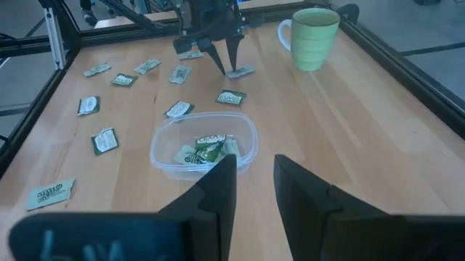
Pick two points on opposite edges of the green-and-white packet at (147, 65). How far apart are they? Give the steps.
Actual size ≈ 5.7 cm
Edge pixels: (137, 72), (157, 60)
Apparent size = √((157 − 137)² + (72 − 60)²) = 23 px
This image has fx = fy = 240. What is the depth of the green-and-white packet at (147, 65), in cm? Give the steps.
Depth = focal length × actual size / apparent size = 240 × 5.7 / 23 = 59.5 cm
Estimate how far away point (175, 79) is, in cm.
51.4
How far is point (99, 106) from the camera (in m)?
0.468
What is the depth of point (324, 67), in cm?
51.0
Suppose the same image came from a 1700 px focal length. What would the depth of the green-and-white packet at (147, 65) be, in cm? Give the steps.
Depth = focal length × actual size / apparent size = 1700 × 5.7 / 23 = 421.3 cm
